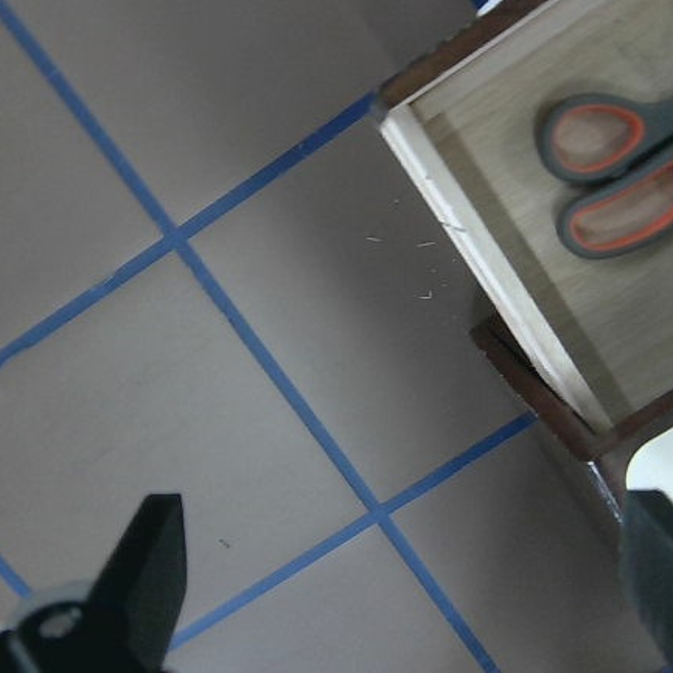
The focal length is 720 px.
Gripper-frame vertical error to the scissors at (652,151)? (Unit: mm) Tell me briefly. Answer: You'd move 109 mm up.
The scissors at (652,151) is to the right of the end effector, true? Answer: yes
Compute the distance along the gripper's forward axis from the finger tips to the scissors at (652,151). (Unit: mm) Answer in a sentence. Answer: Along the gripper's pointing direction, the scissors at (652,151) lies ahead of the fingertips by 187 mm.
